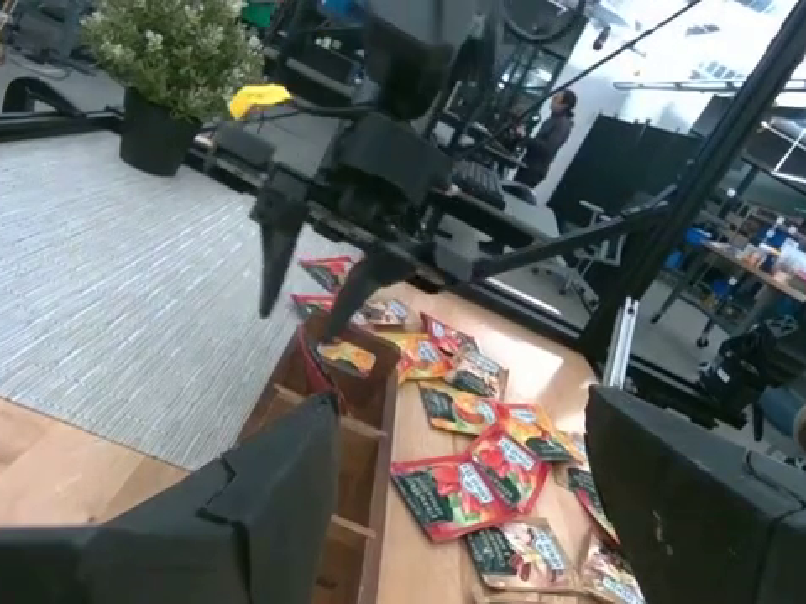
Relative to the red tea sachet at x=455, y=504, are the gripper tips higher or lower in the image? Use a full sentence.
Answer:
In the image, the gripper tips appear higher than the red tea sachet at x=455, y=504.
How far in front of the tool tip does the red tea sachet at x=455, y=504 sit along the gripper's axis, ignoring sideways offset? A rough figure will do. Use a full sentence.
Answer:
To be level with the red tea sachet at x=455, y=504, the gripper must still advance 19 cm.
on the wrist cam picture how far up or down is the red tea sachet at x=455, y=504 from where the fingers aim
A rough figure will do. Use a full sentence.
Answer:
Aligning the fingers with the red tea sachet at x=455, y=504, as seen in the wrist camera, takes a vertical move of 19 cm down.
